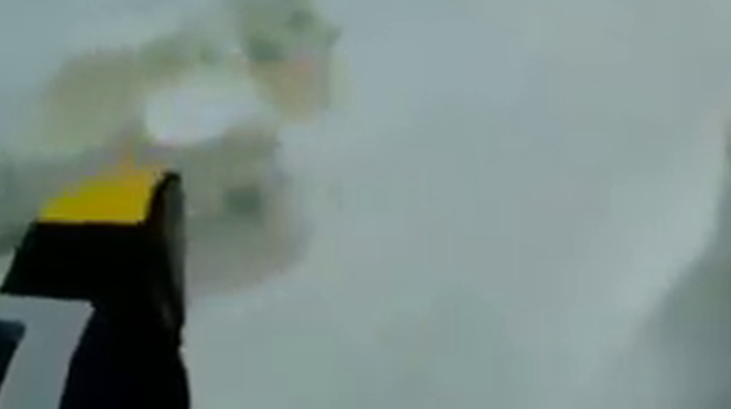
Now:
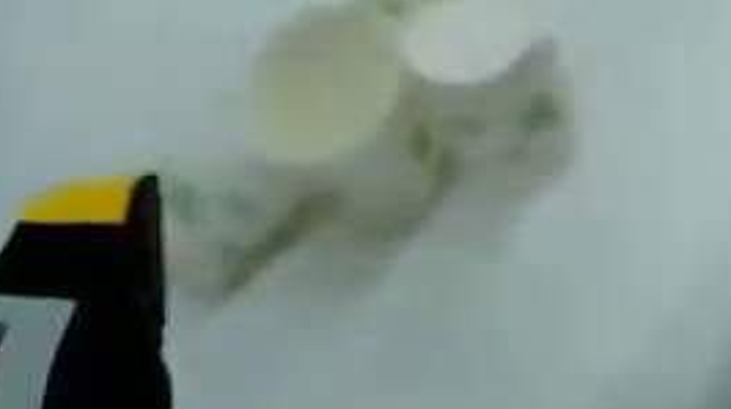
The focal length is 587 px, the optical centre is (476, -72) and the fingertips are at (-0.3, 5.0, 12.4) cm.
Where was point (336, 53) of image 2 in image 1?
[102, 87]
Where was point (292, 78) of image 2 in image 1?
[64, 95]
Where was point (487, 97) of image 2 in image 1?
[179, 160]
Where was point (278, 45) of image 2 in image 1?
[68, 70]
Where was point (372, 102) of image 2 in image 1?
[93, 134]
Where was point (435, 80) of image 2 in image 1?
[146, 131]
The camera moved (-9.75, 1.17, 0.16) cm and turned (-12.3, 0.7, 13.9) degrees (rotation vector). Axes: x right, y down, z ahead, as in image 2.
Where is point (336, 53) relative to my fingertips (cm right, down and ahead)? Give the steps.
Match in image 1: (102, 87)
Lens distortion: too large to triangulate
Depth by eye ≈ 22.8 cm
Right of the camera ≈ -5.6 cm
Down from the camera ≈ 5.0 cm
From the fingertips = (right, down, depth) − fingertips = (-5.6, 5.0, 22.8) − (-0.3, 5.0, 12.4) = (-5.3, 0.0, 10.4) cm
Between the fingers? no
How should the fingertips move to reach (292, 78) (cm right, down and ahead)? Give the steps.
Match in image 1: (64, 95)
Lens distortion: too large to triangulate
Depth by eye ≈ 22.3 cm
Right of the camera ≈ -7.4 cm
Down from the camera ≈ 6.0 cm
From the fingertips = (right, down, depth) − fingertips = (-7.4, 6.0, 22.3) − (-0.3, 5.0, 12.4) = (-7.1, 1.0, 9.9) cm
Between the fingers? no
